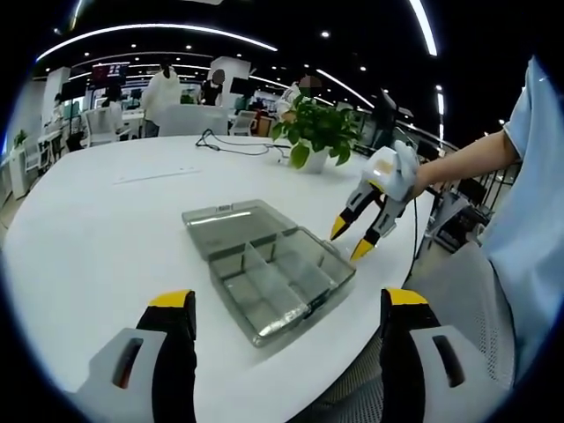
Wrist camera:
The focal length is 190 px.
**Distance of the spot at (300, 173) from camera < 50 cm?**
no

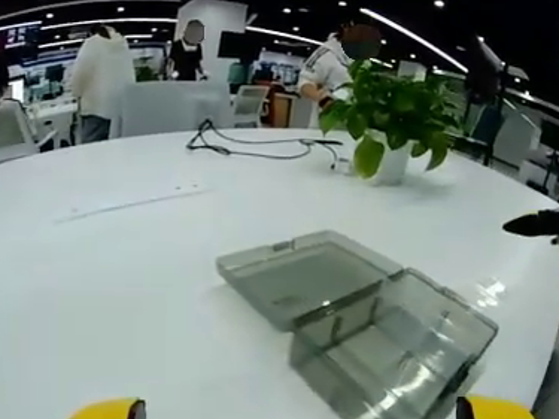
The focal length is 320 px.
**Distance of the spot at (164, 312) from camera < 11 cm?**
no

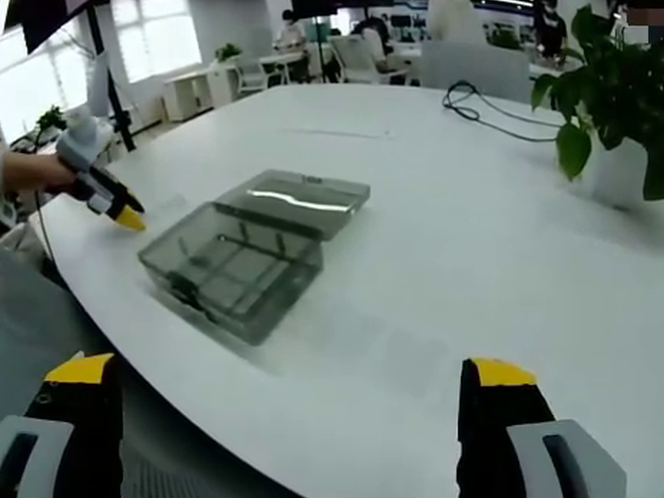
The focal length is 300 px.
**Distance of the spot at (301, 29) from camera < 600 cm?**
yes

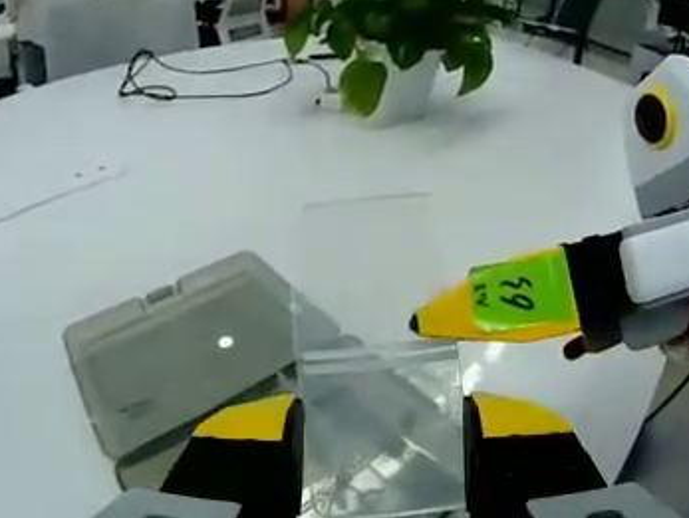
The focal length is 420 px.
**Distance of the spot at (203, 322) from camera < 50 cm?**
yes

